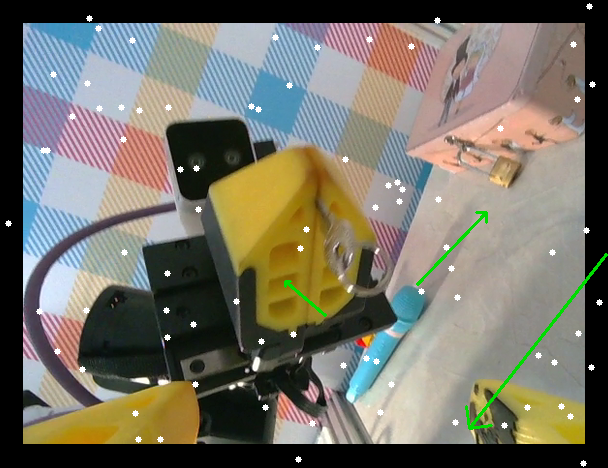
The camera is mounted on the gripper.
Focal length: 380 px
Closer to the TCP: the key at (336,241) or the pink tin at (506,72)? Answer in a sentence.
Measured against the key at (336,241) and the pink tin at (506,72), the gripper tips sit closer to the key.
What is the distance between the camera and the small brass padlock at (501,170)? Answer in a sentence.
The z-distance from the camera to the small brass padlock at (501,170) is 43.9 centimetres.
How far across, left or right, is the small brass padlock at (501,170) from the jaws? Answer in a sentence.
The horizontal offset in the image from the tool tip to the small brass padlock at (501,170) is 19.9 centimetres to the right.
